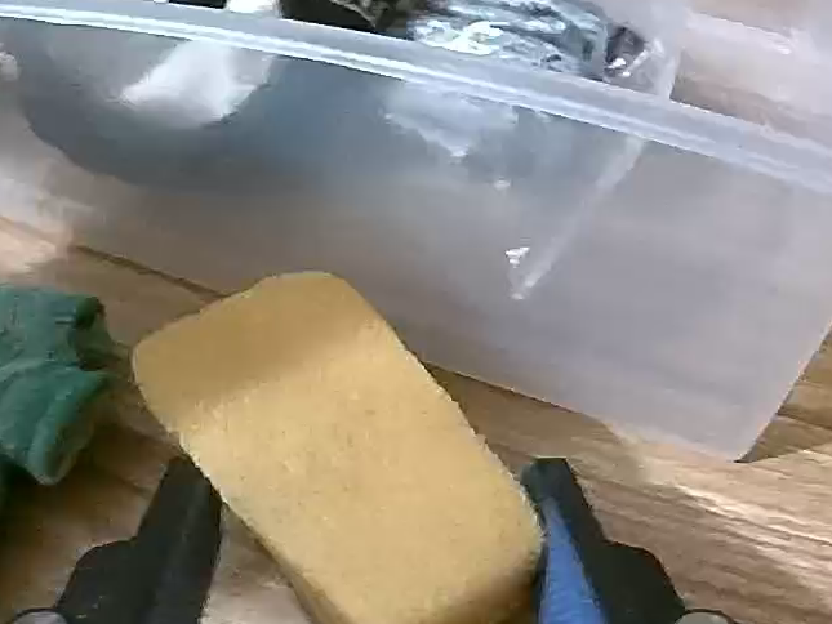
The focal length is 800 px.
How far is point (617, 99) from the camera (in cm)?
8.7
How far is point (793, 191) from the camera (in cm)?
8.5
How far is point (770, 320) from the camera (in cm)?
10.4
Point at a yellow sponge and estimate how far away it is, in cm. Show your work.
Pixel: (336, 466)
Endpoints: (254, 538), (441, 386)
Size in the image = √((441 - 254)² + (538 - 386)²) = 241 px
Actual size ≈ 3.3 cm
Distance = focal length · actual size / size in the image = 800 · 3.3 / 241 = 11.0 cm
